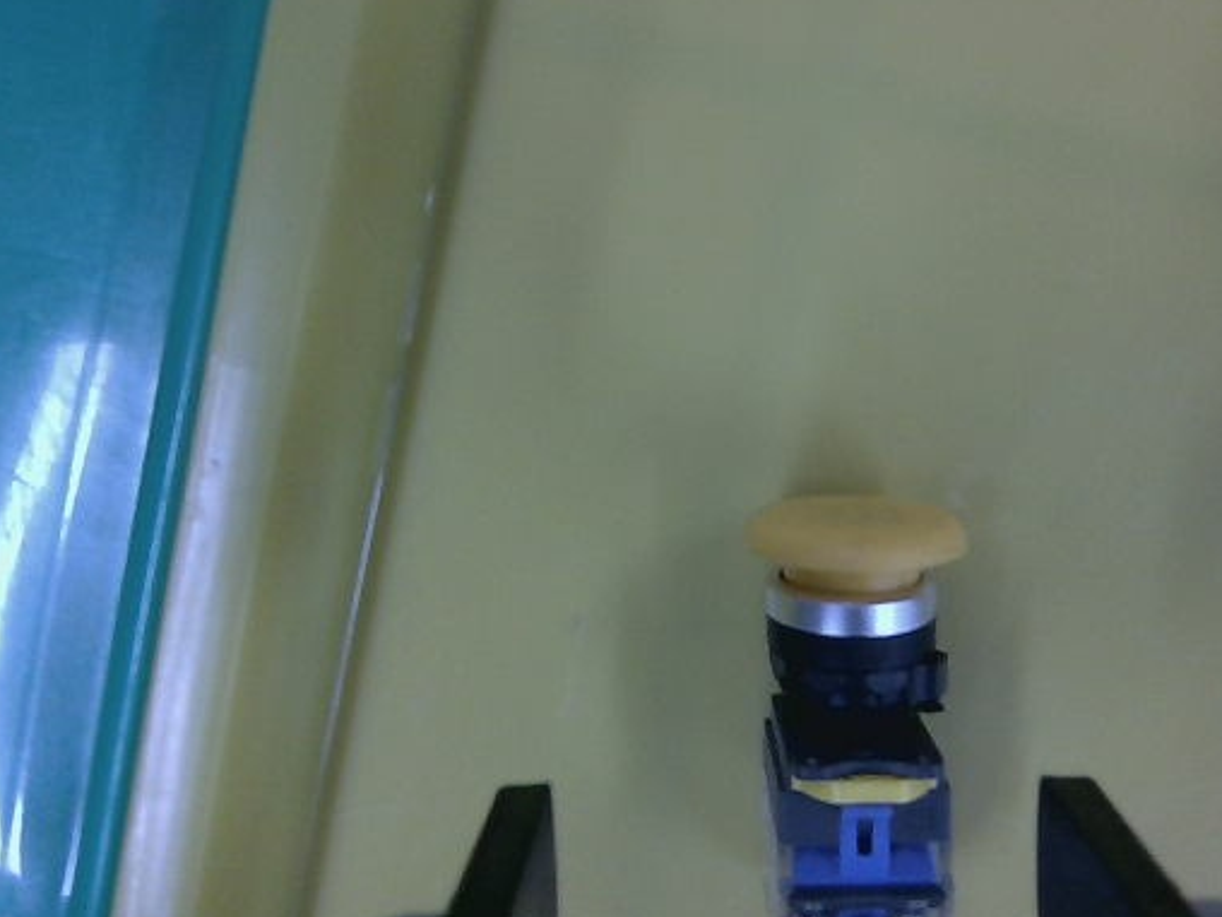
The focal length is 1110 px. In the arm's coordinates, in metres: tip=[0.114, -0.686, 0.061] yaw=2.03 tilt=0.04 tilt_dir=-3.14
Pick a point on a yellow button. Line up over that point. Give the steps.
Yellow button: at (847, 742)
Going straight down, the gripper lands at: (782, 785)
Error right in the picture ≈ 0.011 m
Error up in the picture ≈ 0.007 m
Picture right, in the arm's axes = (cos(yaw), sin(yaw)) = (cos(2.03), sin(2.03)) = (-0.443, 0.896)
Picture up, in the arm's axes = (-sin(yaw), cos(yaw)) = (-0.896, -0.443)
Move = error right × picture right + error up × picture up = 0.011 × (-0.443, 0.896) + 0.007 × (-0.896, -0.443) = (-0.011, 0.007) m
New position = tip + move = (0.114, -0.686) + (-0.011, 0.007) = (0.103, -0.679) m
Length of the move = √((-0.011)² + 0.007²) = 0.013 m
Lined up before the move (within 0.02 m)? 0.013 < 0.02, so yes
